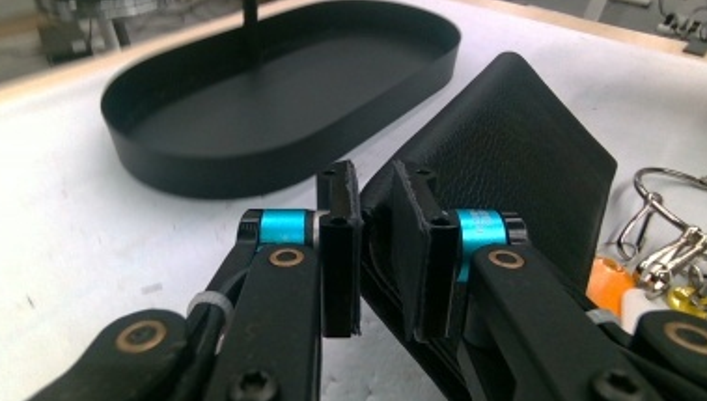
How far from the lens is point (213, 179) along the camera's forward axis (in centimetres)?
20.6

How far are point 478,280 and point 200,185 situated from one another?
0.17 m

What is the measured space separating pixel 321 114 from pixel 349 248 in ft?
0.72

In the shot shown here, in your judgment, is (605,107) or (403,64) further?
(403,64)

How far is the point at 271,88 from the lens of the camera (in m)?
0.31

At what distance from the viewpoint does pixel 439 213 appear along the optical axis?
0.08m

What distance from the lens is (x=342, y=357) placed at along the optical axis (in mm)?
158

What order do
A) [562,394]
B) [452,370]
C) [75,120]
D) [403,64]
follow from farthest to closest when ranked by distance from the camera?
1. [403,64]
2. [75,120]
3. [452,370]
4. [562,394]

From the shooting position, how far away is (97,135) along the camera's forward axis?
25.8 centimetres

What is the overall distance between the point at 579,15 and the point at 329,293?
2.94 meters

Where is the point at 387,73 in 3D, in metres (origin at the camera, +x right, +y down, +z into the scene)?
(0.028, -0.108, 0.343)

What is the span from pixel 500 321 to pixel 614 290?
0.15 m

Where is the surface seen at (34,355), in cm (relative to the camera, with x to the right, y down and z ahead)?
(-12.2, 5.9, 15.0)

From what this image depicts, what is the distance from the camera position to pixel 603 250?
8.13 inches

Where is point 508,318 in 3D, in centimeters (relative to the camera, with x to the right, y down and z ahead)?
(2.3, 1.7, 6.1)

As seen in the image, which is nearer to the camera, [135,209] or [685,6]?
[135,209]

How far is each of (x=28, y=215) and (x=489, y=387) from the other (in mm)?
234

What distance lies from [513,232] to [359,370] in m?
0.10

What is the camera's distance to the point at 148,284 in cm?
17.6

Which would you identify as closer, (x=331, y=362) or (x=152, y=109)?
(x=331, y=362)

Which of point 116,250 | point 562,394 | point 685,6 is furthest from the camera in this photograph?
point 685,6

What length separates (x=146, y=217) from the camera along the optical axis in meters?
0.21

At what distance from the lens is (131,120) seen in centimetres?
26.5
